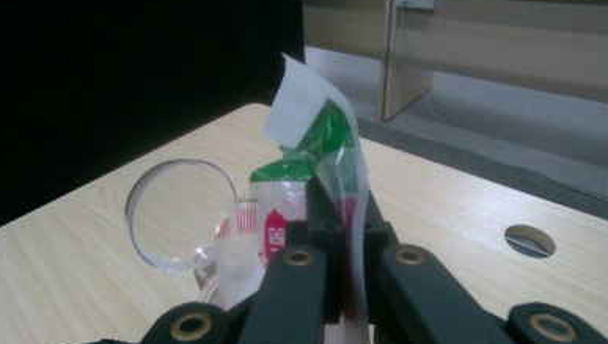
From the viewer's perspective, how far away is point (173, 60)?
3.189 feet

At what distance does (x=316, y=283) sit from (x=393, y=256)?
1.8 centimetres

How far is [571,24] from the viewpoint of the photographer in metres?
1.240

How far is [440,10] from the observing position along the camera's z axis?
147.0 cm

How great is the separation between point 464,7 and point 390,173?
4.135 ft

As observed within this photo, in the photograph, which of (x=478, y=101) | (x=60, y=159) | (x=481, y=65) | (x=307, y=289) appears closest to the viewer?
(x=307, y=289)

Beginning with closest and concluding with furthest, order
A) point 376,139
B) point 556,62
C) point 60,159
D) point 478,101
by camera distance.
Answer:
point 60,159 → point 556,62 → point 376,139 → point 478,101

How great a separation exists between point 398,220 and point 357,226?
35.3 centimetres

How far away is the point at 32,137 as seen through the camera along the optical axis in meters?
0.756

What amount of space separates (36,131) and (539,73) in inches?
66.57

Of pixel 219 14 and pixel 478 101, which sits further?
pixel 478 101

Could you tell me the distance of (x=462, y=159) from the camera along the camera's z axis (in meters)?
1.574

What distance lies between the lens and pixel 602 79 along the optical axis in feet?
4.168

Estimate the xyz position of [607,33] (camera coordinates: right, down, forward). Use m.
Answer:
(1.053, -0.480, 1.199)

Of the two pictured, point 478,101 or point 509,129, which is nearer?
point 509,129

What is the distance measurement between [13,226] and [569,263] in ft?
2.209

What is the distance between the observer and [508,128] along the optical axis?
1760 mm

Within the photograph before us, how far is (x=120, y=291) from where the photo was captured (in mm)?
357

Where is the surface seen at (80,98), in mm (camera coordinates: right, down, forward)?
(-533, -176, 809)

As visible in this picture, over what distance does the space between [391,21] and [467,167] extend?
758 millimetres

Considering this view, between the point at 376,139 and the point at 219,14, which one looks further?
the point at 376,139

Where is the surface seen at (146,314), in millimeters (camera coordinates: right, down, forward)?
(-156, 142, 333)

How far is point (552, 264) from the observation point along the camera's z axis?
35.0 centimetres
